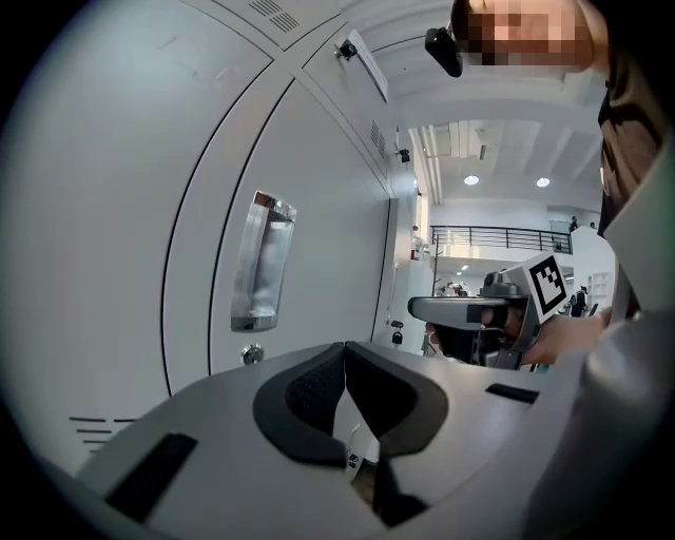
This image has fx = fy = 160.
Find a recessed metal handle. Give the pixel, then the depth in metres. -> (x=262, y=258), 0.12 m
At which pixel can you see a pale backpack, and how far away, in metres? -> Pale backpack not visible.
